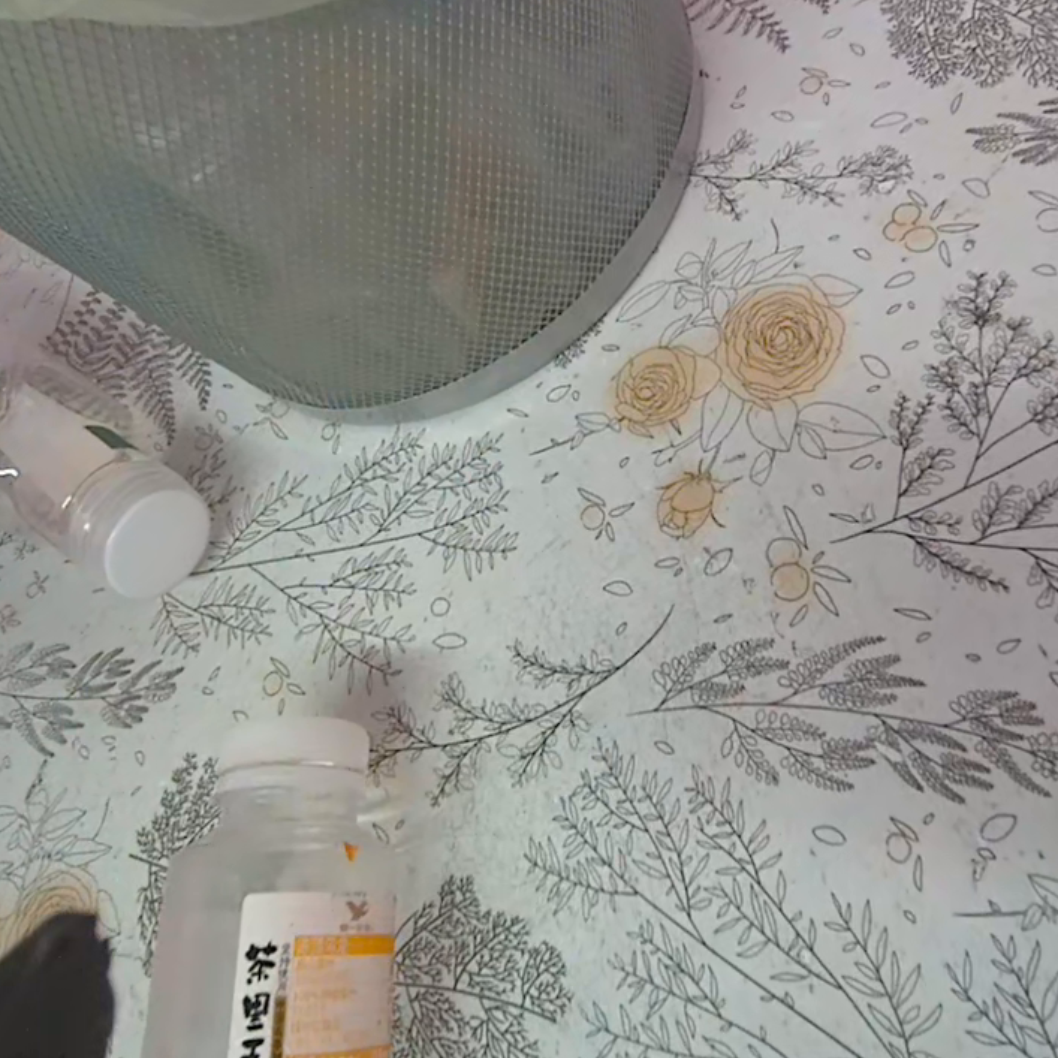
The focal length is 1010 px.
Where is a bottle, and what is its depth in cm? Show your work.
Position in the image: (271, 994)
Opposite edges: (145, 1016), (392, 1026)
Size in pixels = √((392 − 145)² + (1026 − 1016)²) = 247 px
Actual size ≈ 5.7 cm
Distance from the camera = focal length × actual size ÷ size in pixels = 1010 × 5.7 ÷ 247 = 23.3 cm
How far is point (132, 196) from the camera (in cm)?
23.5
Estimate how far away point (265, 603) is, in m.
0.34
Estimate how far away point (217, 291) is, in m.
0.27
